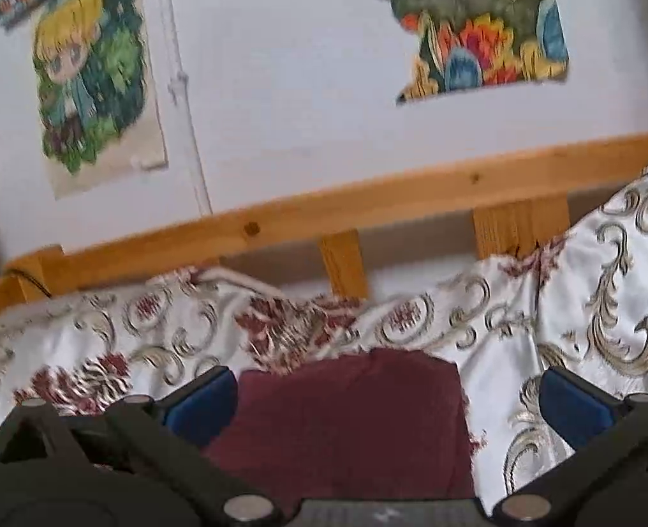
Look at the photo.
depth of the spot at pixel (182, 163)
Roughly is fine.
Approximately 0.68 metres.

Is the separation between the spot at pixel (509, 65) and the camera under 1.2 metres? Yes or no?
Yes.

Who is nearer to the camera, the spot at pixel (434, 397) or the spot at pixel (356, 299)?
The spot at pixel (434, 397).

